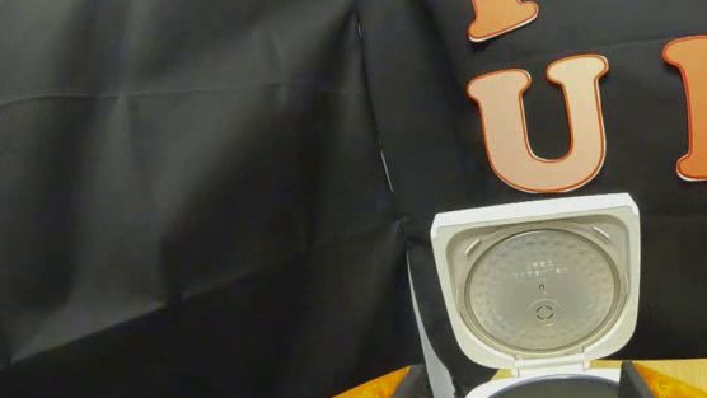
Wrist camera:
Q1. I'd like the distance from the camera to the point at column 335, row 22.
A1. ~108.1 cm.

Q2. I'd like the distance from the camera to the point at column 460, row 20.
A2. ~92.0 cm.

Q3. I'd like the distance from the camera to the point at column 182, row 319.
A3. ~64.5 cm.

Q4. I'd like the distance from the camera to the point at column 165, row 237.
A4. ~64.9 cm.

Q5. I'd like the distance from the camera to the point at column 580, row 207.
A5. ~36.9 cm.

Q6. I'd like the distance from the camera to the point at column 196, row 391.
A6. ~63.0 cm.

